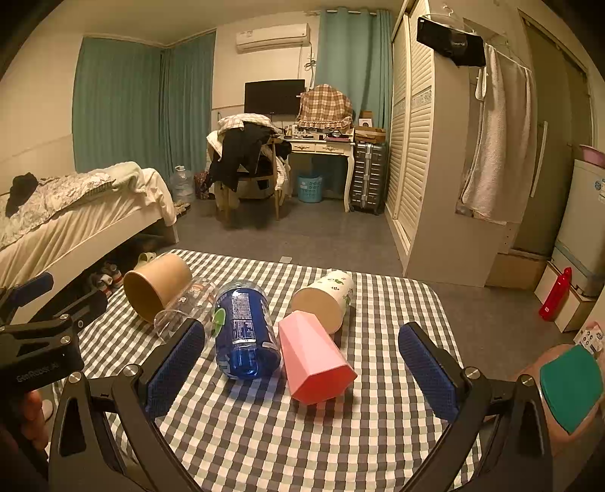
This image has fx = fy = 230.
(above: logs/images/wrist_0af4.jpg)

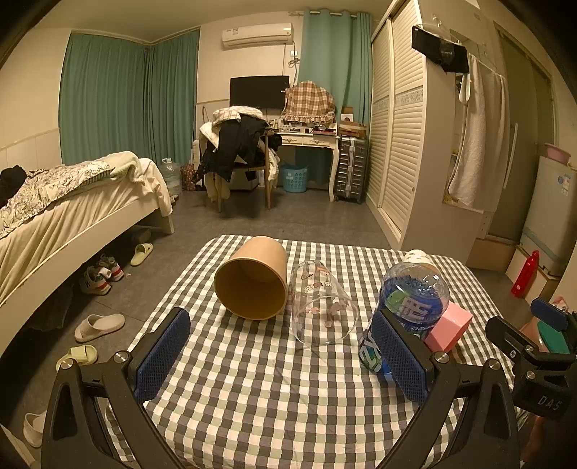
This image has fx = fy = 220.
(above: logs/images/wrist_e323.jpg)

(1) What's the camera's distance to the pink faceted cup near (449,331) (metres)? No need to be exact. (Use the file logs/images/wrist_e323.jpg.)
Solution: 0.19 m.
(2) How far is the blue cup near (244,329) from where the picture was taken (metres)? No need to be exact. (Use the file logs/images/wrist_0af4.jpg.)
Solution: 0.22 m.
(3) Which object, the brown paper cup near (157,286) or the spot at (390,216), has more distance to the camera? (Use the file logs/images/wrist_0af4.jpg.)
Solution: The spot at (390,216).
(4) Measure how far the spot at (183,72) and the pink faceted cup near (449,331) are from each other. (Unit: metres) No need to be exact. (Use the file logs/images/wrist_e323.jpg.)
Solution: 3.69 m.
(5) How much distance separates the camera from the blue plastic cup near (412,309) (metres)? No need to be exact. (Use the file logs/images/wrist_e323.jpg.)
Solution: 0.16 m.
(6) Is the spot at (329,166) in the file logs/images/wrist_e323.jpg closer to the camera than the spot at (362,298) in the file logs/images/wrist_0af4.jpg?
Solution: No.
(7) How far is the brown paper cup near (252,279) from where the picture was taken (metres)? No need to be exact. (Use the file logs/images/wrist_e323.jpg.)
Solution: 0.33 m.
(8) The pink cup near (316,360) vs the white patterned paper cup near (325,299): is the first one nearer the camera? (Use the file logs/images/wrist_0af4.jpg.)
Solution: Yes.
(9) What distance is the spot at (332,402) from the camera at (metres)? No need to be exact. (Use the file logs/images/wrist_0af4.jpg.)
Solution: 0.21 m.
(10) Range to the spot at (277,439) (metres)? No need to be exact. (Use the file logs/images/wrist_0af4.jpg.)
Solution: 0.17 m.
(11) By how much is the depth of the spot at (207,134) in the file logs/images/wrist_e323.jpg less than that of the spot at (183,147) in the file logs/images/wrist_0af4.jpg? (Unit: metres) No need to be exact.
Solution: 1.37 m.
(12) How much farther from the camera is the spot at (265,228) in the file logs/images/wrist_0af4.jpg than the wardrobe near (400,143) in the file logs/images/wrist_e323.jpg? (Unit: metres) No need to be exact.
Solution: 0.50 m.
